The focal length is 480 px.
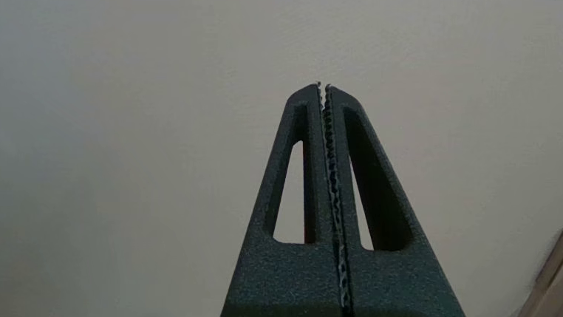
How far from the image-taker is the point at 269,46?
0.401 meters

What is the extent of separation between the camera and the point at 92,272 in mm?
709

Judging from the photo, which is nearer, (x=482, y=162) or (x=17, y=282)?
(x=482, y=162)

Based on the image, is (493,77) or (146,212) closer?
(493,77)

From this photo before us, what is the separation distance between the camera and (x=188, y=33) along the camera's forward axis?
397mm

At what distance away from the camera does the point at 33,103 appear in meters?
0.466

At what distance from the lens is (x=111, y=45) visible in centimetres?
41.0

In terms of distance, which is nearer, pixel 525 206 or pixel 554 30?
pixel 554 30

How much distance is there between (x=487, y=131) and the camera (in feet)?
1.507

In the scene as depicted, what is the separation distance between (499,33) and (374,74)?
0.105 meters

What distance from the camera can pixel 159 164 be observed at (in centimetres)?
52.2

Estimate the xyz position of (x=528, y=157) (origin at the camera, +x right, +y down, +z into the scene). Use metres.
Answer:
(0.249, -0.001, 0.482)

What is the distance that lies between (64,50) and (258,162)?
0.219 meters

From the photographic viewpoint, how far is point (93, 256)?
0.676m

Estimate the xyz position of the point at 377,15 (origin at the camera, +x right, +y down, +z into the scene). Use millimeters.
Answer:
(77, -114, 375)

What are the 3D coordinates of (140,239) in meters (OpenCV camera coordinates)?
(-0.187, 0.107, 0.635)

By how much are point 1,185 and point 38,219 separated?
0.231ft

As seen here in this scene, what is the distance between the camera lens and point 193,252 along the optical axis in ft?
2.130

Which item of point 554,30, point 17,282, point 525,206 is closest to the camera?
point 554,30

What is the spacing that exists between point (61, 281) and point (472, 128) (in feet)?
2.058

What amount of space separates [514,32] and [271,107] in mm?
217

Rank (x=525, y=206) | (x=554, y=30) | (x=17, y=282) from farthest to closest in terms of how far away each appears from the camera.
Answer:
(x=17, y=282) > (x=525, y=206) > (x=554, y=30)

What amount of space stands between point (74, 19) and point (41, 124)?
0.146m
